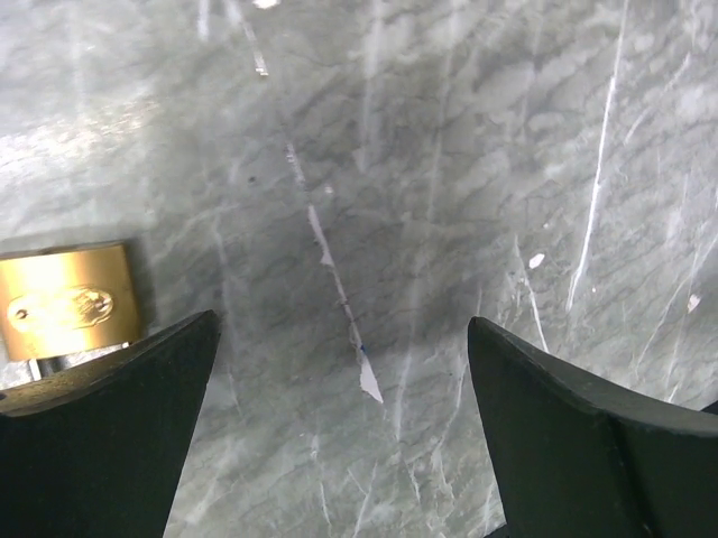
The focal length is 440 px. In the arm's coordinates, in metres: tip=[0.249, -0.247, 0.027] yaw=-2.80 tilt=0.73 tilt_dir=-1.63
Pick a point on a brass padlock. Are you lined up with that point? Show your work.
Brass padlock: pixel (68, 302)
Going straight down, the gripper lands at: (327, 309)
Gap right in the picture ≈ -0.080 m
Gap up in the picture ≈ 0.013 m
Picture right, in the arm's axes = (cos(yaw), sin(yaw)) = (cos(-2.80), sin(-2.80)) = (-0.942, -0.335)
Picture up, in the arm's axes = (-sin(yaw), cos(yaw)) = (0.335, -0.942)
Move = gap right * picture right + gap up * picture up = -0.080 * (-0.942, -0.335) + 0.013 * (0.335, -0.942) = (0.080, 0.015) m
Target = tip + move = (0.249, -0.247) + (0.080, 0.015) = (0.329, -0.232) m
Length of the move = sqrt(0.080^2 + 0.015^2) = 0.081 m
Lined up (within 0.02 m)? 0.081 >= 0.02, so no
